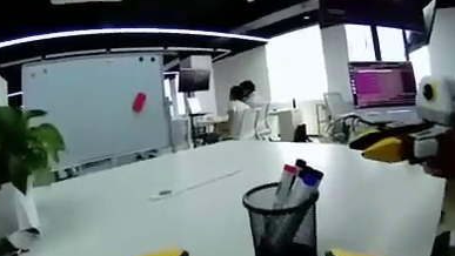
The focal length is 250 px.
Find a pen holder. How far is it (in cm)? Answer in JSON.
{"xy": [285, 238], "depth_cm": 26.1}
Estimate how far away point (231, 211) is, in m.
0.488
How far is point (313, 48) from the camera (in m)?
5.108
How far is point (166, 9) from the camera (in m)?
3.578
